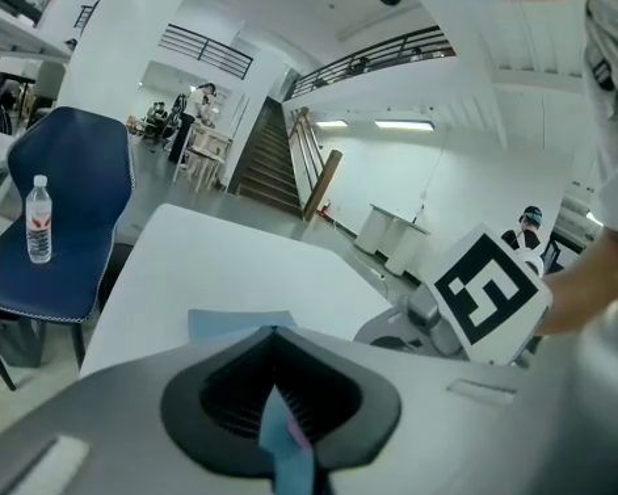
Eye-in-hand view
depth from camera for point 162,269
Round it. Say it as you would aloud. Twenty-three centimetres
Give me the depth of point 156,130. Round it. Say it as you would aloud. Two hundred eighty-nine centimetres
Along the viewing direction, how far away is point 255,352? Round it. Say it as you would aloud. Eight centimetres
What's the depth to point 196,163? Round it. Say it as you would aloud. Two hundred eleven centimetres
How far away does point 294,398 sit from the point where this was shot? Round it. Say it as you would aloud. Nine centimetres
